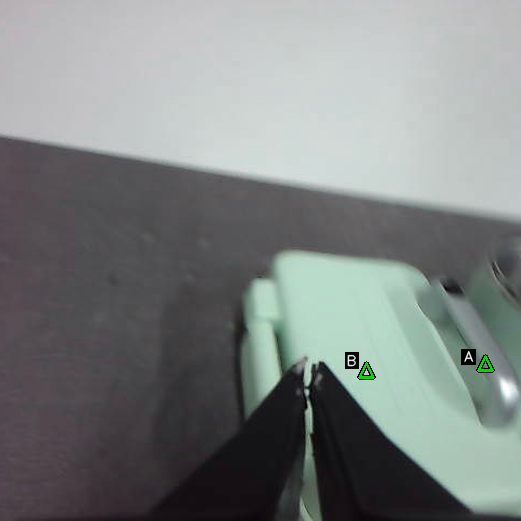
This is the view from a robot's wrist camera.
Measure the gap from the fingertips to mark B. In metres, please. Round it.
Roughly 0.26 metres.
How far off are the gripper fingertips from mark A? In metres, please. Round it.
Mark A is 0.28 metres away.
